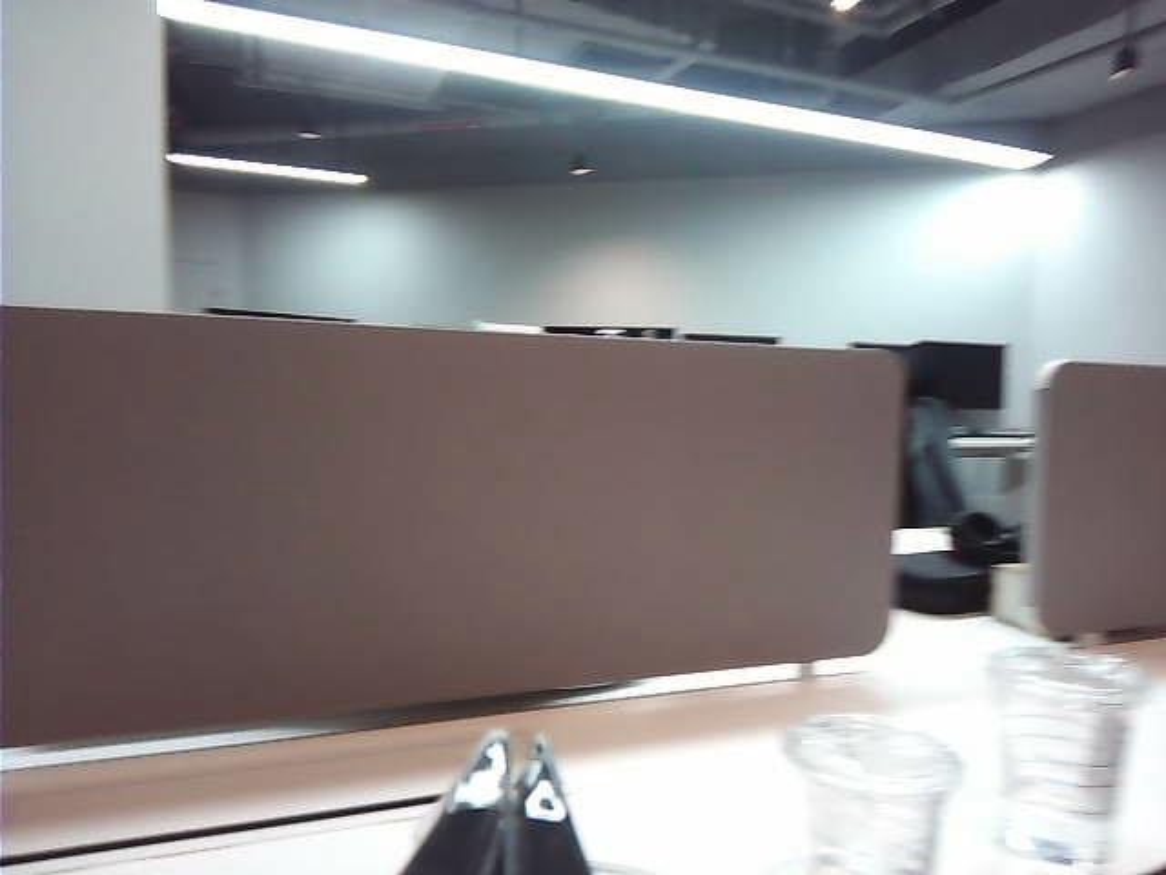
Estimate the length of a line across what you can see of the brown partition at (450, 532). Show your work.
True span ~ 32.3 cm
Opposite edges: (450, 330), (450, 699)
Span in the image = 699 - 330 = 369 px
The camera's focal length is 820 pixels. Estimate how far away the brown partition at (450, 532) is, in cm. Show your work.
Distance from the camera = focal length * true span / span in the image = 820 * 32.3 / 369 = 71.8 cm
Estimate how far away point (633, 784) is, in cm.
64.1
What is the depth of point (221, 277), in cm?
521.0
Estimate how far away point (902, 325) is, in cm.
517.1
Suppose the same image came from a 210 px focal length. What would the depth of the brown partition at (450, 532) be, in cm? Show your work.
Distance from the camera = focal length * true span / span in the image = 210 * 32.3 / 369 = 18.4 cm
